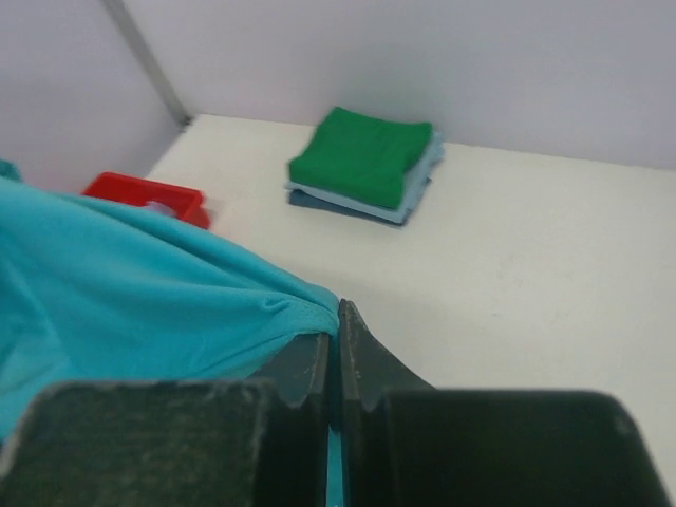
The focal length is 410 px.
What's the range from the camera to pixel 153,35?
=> 0.887 m
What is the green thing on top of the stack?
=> A folded piece of cloth
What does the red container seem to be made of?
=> Plastic
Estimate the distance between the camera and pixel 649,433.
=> 0.493 m
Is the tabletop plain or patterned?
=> The tabletop is plain, with no obvious pattern.
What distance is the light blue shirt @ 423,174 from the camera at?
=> 0.743 m
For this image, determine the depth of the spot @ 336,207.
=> 0.795 m
